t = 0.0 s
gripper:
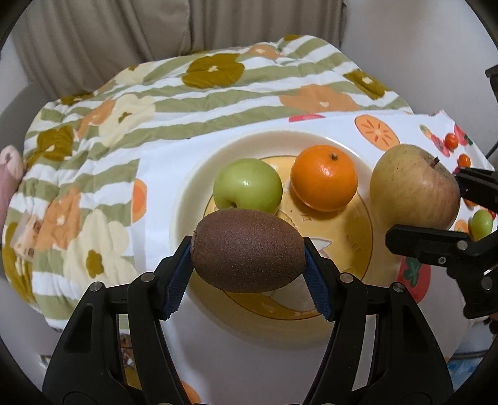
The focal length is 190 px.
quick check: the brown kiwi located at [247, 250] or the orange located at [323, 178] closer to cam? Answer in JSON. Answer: {"value": "brown kiwi"}
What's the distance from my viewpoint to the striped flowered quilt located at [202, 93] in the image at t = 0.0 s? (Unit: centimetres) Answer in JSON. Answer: {"value_cm": 62}
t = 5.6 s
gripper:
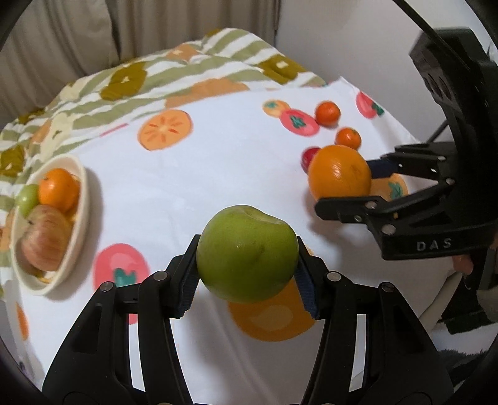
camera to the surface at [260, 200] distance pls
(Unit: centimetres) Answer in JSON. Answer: {"value_cm": 19}
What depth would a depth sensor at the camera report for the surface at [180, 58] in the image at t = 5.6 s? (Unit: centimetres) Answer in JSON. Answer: {"value_cm": 72}
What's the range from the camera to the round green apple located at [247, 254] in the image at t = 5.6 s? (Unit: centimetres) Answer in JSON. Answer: {"value_cm": 8}
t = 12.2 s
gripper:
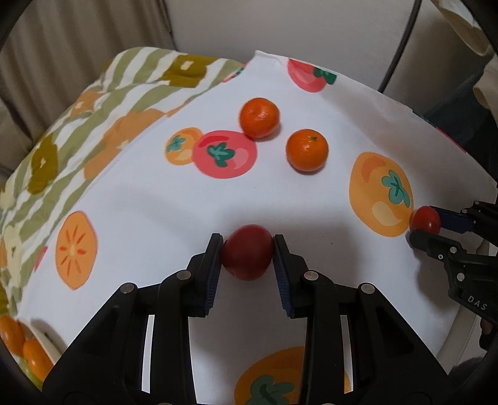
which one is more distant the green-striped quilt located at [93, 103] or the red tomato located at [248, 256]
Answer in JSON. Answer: {"value": "green-striped quilt"}
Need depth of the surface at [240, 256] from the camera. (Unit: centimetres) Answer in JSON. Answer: {"value_cm": 10}
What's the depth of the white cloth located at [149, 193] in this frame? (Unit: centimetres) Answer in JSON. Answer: {"value_cm": 16}
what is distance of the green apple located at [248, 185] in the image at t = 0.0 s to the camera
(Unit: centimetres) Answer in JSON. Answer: {"value_cm": 13}
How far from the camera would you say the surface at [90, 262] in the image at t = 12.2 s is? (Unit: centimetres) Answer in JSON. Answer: {"value_cm": 13}
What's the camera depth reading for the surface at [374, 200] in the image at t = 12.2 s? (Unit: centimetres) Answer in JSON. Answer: {"value_cm": 15}
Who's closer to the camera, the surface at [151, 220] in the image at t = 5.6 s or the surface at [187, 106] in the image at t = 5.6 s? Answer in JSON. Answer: {"value": "surface at [151, 220] in the image at t = 5.6 s"}
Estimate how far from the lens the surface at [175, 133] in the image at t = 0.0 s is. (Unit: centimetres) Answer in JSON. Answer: {"value_cm": 53}
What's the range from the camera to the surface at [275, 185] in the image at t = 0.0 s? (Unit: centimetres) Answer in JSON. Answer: {"value_cm": 14}
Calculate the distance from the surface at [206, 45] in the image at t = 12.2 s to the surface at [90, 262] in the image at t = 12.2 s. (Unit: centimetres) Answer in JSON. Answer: {"value_cm": 108}
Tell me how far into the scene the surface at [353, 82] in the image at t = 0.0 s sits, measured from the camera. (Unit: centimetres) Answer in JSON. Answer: {"value_cm": 67}
